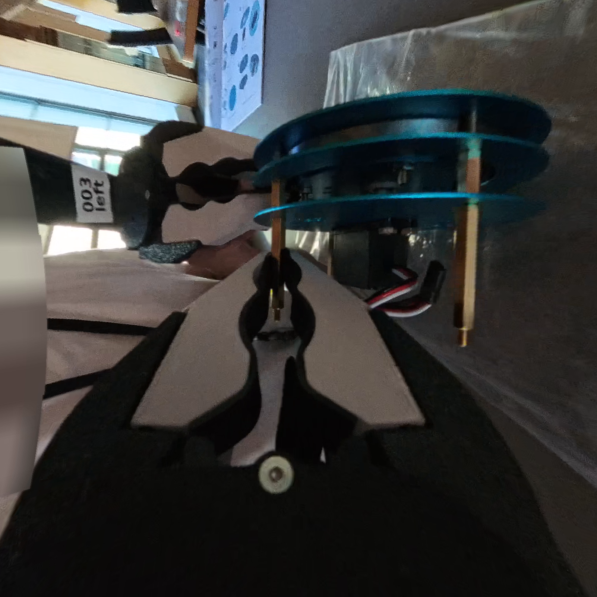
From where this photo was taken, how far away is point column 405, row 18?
It's 19.4 cm away.
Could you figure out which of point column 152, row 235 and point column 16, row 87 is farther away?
Point column 16, row 87 lies farther out.
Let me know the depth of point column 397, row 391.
It's about 7.3 cm away.
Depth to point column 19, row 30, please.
The camera is 336.1 cm from point column 19, row 30.
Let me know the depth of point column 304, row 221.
Its depth is about 13.5 cm.
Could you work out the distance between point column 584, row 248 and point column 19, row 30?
My estimate is 589.2 cm.
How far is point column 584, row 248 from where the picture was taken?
Somewhere near 13.0 cm.
